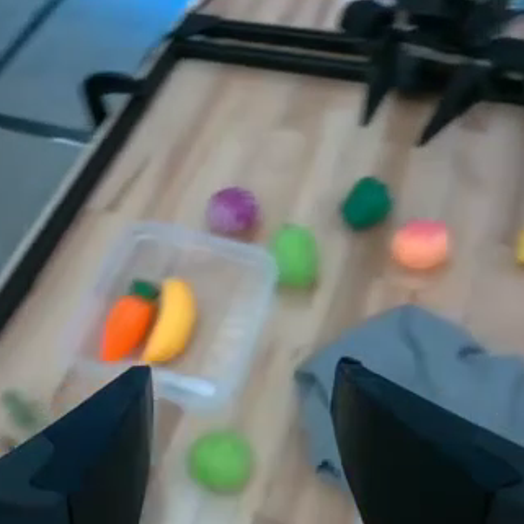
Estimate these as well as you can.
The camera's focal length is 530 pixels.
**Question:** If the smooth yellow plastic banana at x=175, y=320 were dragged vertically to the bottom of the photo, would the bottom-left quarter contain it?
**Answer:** yes

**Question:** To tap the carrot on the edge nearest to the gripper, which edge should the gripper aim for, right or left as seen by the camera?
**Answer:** right

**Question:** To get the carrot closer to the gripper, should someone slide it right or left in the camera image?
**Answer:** right

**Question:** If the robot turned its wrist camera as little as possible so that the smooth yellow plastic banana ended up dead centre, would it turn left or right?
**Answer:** left

